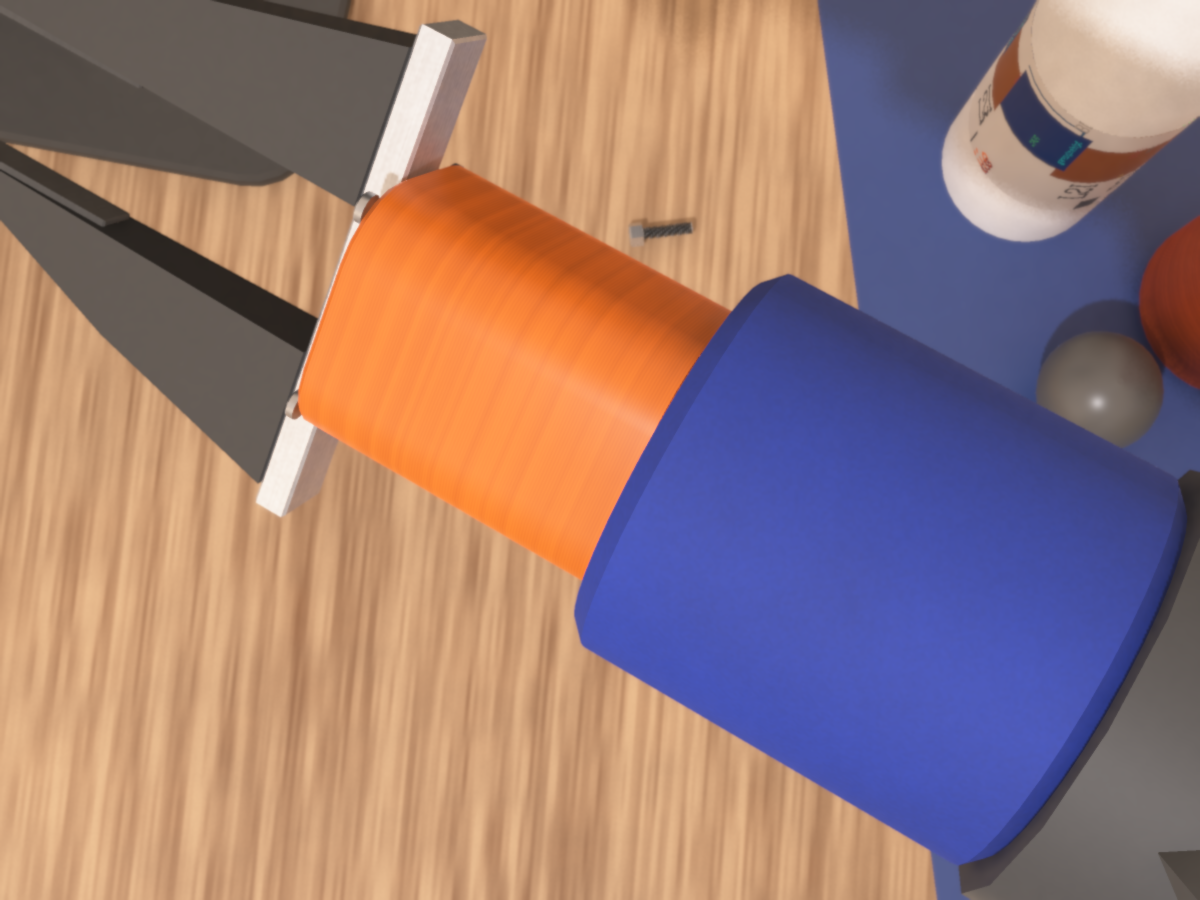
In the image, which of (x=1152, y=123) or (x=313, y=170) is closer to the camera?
(x=313, y=170)

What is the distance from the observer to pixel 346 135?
0.733 ft

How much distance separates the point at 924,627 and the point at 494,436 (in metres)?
0.067

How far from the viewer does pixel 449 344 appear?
0.701 ft

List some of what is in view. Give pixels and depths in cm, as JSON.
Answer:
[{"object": "ball", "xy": [1103, 386], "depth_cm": 50.9}]

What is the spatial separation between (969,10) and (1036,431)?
411 millimetres

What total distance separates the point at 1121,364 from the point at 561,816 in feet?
0.817

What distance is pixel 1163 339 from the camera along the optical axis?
536 mm

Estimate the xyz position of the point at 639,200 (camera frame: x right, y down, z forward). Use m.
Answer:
(0.015, -0.093, 0.560)

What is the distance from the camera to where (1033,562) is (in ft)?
0.624

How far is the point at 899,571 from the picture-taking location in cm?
19.1

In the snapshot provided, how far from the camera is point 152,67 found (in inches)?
9.17

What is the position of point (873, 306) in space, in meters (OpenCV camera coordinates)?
(0.101, -0.053, 0.555)

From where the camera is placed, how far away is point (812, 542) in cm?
19.3

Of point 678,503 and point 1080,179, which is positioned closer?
point 678,503

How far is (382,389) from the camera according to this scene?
220mm

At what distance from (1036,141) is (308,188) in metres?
0.261

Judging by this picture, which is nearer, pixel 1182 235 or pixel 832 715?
pixel 832 715
